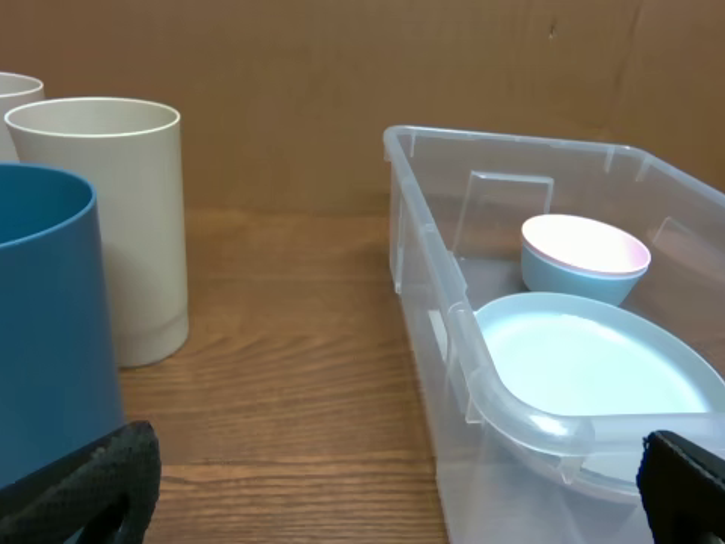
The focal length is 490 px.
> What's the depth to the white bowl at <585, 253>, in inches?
Close to 16.8 inches.
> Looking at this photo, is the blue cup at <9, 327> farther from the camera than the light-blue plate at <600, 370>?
no
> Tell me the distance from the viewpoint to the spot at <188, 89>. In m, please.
Estimated at 0.541 metres.
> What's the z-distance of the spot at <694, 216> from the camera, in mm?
It's about 406 millimetres away.
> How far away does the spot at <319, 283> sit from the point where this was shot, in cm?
I'd estimate 47.6 centimetres.
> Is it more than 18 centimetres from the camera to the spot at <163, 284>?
yes
